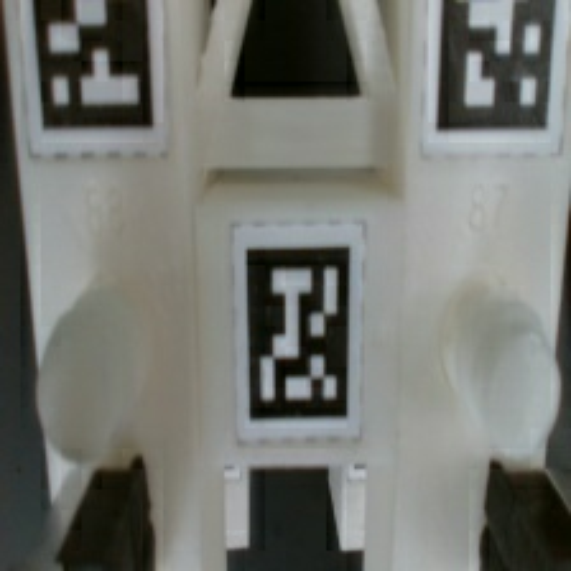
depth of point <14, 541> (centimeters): 19.4
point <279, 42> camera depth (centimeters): 16.6
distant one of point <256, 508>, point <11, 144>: point <256, 508>
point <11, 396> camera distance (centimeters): 18.4
